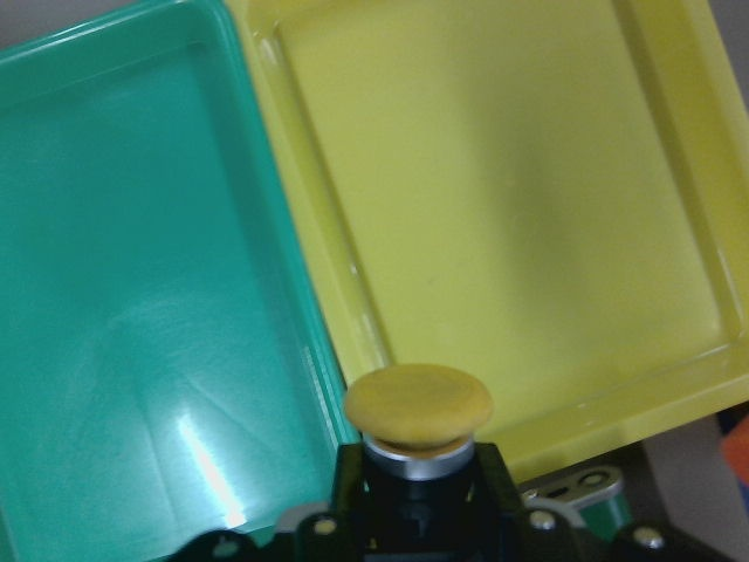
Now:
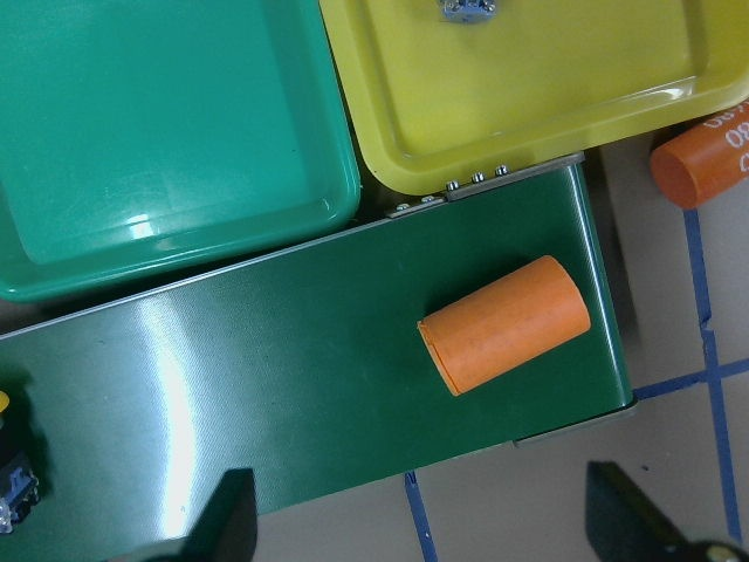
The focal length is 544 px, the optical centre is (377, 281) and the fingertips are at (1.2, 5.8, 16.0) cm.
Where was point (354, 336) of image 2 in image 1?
out of view
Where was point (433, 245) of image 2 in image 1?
out of view
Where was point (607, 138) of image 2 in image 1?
[645, 433]
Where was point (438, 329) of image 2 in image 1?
out of view
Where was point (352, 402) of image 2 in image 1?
out of view
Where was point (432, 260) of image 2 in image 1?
out of view
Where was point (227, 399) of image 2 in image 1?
out of view
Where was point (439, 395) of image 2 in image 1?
out of view
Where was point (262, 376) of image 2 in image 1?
out of view
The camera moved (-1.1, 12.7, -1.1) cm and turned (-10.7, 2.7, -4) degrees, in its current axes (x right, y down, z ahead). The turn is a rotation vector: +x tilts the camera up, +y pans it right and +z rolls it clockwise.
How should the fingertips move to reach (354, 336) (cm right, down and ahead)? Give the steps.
Same point in image 1: out of view, so can't triangulate
Estimated depth ≈ 31.4 cm
Right of the camera = (x - centre x) · depth / focal length = (354 - 377) · 31.4 / 544 = -1.3 cm
Down from the camera = (y - centre y) · depth / focal length = (336 - 281) · 31.4 / 544 = 3.2 cm
Offset = (right, down, depth) - fingertips = (-1.3, 3.2, 31.4) - (1.2, 5.8, 16.0) = (-2.5, -2.6, 15.4) cm
Between the fingers? no
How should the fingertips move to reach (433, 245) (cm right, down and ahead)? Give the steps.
Same point in image 1: out of view, so can't triangulate
Estimated depth ≈ 30.7 cm
Right of the camera = (x - centre x) · depth / focal length = (433 - 377) · 30.7 / 544 = 3.2 cm
Down from the camera = (y - centre y) · depth / focal length = (245 - 281) · 30.7 / 544 = -2.0 cm
Offset = (right, down, depth) - fingertips = (3.2, -2.0, 30.7) - (1.2, 5.8, 16.0) = (2.0, -7.8, 14.7) cm
Between the fingers? no
